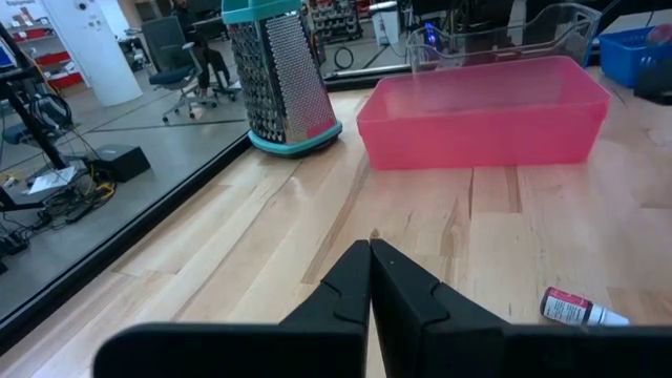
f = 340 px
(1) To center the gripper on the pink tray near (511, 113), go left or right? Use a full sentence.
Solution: From the hand's current position, the pink tray is to the right.
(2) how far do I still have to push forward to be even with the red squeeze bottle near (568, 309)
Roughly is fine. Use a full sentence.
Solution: The forward distance from the fingertips along the tool axis to the red squeeze bottle near (568, 309) is 7 cm.
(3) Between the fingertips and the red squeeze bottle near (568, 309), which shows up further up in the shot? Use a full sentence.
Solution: In the shot, the fingertips appear further up.
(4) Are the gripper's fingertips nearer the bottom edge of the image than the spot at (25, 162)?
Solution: Yes.
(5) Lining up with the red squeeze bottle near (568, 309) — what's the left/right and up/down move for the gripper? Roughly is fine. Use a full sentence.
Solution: Relative to where the gripper currently aims, the red squeeze bottle near (568, 309) lies 13 cm to the right and 8 cm down.
